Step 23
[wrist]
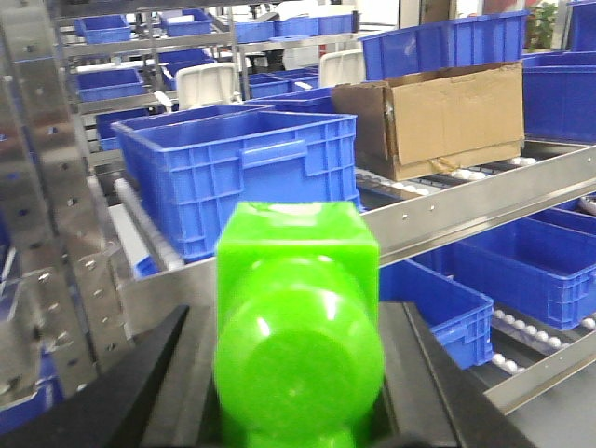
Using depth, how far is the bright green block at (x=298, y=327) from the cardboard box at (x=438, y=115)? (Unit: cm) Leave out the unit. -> 96.6
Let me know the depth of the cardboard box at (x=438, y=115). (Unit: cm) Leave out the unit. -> 96.6
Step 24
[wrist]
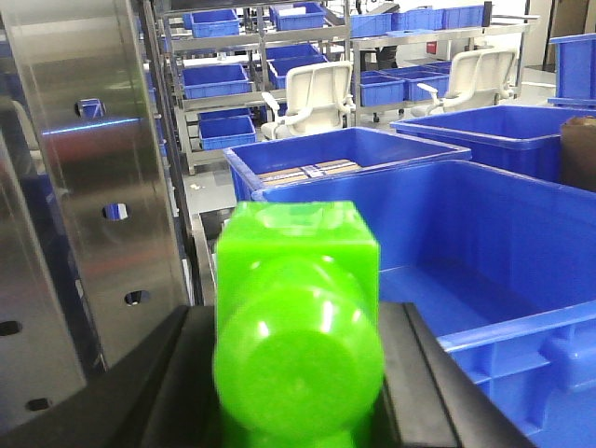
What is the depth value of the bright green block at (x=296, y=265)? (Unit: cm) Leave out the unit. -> 8.7
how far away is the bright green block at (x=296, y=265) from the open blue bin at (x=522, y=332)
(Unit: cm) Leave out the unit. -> 26.6
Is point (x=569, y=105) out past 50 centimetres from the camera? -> Yes.
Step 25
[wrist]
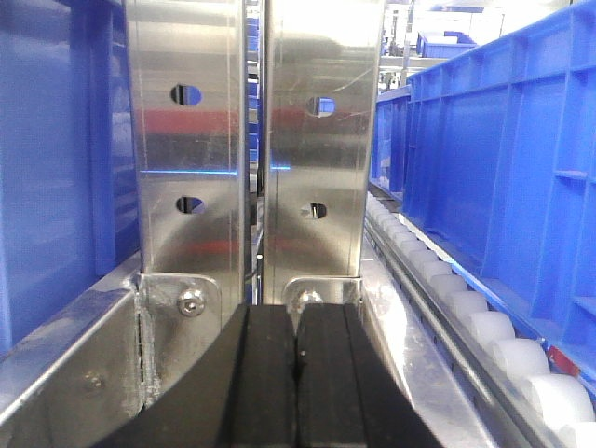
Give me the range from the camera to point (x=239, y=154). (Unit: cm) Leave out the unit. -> 20.9
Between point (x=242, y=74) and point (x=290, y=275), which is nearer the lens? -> point (x=242, y=74)
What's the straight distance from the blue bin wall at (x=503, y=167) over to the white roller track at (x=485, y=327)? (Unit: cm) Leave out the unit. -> 10.0
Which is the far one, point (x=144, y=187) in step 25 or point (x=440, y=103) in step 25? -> point (x=440, y=103) in step 25
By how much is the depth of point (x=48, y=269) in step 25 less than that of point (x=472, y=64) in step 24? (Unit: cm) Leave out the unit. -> 240.5
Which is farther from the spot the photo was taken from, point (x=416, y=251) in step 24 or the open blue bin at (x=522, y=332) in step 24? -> point (x=416, y=251) in step 24
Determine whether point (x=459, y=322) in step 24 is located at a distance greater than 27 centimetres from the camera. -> Yes.
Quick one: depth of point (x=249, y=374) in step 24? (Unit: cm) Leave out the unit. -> 7.6
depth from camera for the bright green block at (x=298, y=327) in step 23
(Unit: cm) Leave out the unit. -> 7.7
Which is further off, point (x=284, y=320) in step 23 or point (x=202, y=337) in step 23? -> point (x=202, y=337) in step 23
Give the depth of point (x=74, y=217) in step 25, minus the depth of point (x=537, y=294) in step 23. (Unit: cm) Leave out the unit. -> -107.3
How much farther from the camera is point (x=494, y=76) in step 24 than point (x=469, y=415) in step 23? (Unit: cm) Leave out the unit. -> 263.5
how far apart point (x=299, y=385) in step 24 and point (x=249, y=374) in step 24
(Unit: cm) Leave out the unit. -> 0.8
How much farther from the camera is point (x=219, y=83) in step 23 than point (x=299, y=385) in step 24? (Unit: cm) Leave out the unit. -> 308.1
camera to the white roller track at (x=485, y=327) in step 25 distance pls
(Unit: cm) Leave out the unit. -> 28.3
